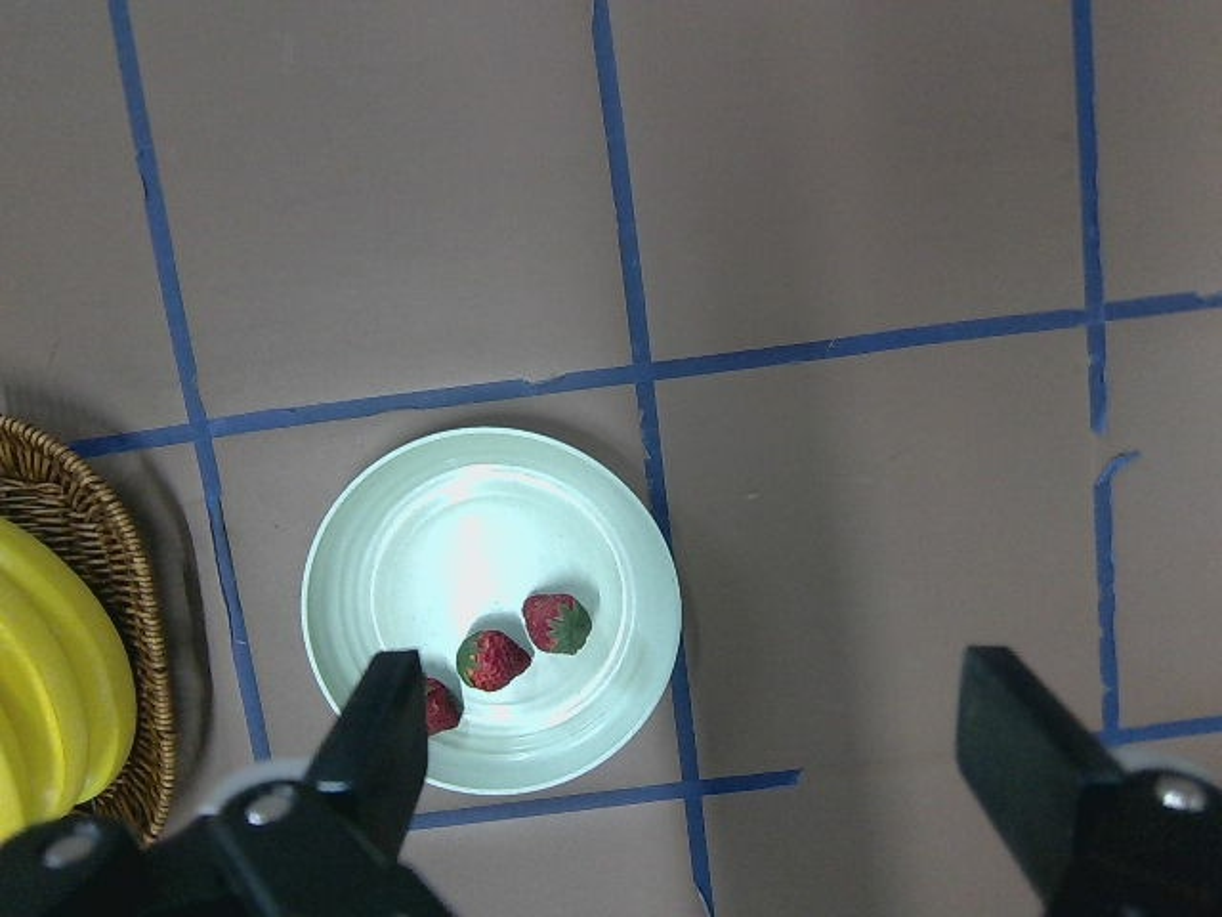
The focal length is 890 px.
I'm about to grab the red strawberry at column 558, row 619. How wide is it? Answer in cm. 3.3 centimetres
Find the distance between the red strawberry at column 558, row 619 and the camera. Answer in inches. 18.0 inches
